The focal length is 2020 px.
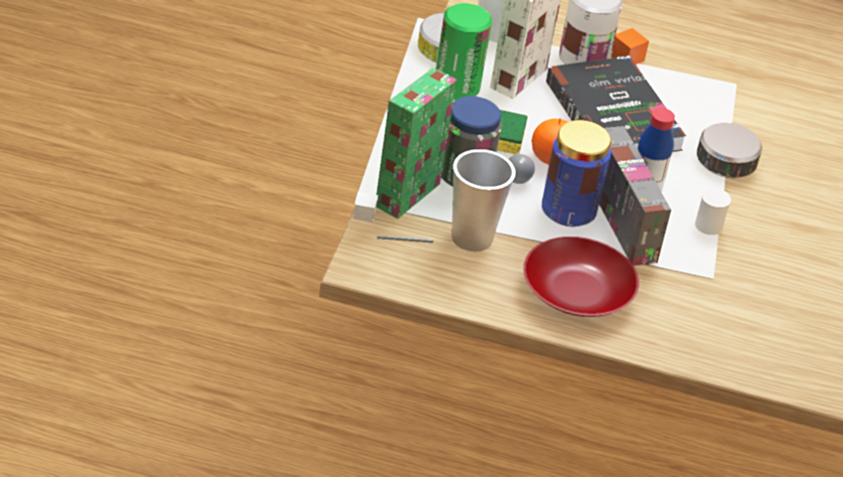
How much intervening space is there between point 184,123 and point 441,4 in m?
0.678

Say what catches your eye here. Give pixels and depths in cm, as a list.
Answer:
- cup (479,198): 246.7 cm

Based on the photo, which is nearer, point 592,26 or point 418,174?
point 418,174

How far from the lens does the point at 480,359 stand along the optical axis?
337.0 centimetres

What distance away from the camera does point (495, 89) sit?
279.5 centimetres

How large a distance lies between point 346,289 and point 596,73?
567 millimetres

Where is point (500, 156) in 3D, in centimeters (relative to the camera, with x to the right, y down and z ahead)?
(9.8, -10.2, 250.6)

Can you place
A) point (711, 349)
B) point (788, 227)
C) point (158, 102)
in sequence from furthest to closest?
point (158, 102) > point (788, 227) > point (711, 349)

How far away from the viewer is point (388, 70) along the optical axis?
395.2cm

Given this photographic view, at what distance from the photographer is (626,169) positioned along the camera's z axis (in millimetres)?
2552

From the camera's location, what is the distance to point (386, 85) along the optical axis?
12.835 feet

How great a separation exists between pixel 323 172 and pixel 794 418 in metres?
1.464

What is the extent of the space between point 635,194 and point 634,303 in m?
0.137

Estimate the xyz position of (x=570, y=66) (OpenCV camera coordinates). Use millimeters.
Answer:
(207, -241, 2818)

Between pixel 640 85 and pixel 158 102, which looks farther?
pixel 158 102

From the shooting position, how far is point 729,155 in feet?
8.829

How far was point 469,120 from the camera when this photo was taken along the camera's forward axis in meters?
2.560

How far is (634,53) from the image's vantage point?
2864 mm
